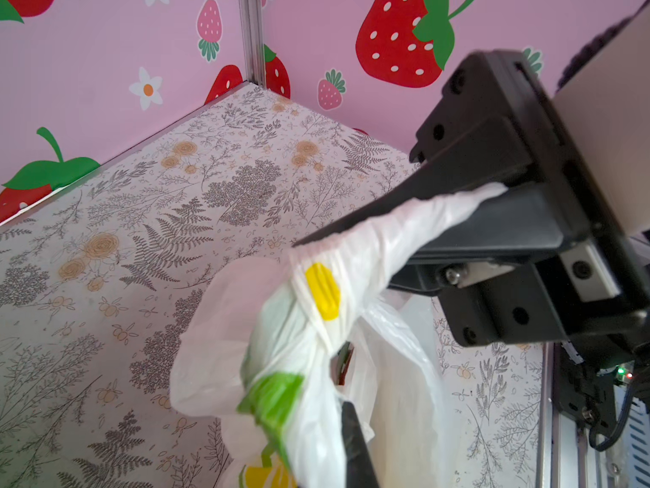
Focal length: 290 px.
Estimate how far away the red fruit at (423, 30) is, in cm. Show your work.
Physical size ≈ 16.1 cm
Opposite edges: (371, 7), (453, 44)
Apparent size = sqrt((453 - 371)^2 + (44 - 7)^2) = 90 px
Depth = focal length * physical size / apparent size = 290 * 16.1 / 90 = 51.9 cm
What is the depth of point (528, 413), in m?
0.343
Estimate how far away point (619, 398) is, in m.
0.367
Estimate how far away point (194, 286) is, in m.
0.371
